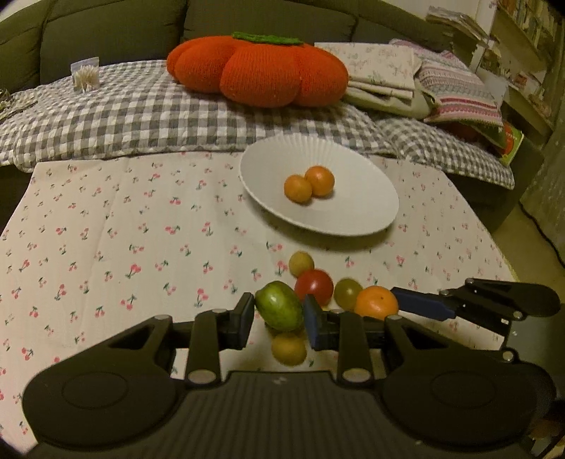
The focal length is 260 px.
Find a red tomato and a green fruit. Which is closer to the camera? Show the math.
Red tomato: at (314, 282), depth ≈ 23.1 cm
Green fruit: at (277, 303), depth ≈ 15.1 cm
Compare the depths: 15.1 < 23.1
Closer: green fruit
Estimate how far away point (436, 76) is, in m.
0.548
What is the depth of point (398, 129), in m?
0.554
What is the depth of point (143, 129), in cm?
34.8
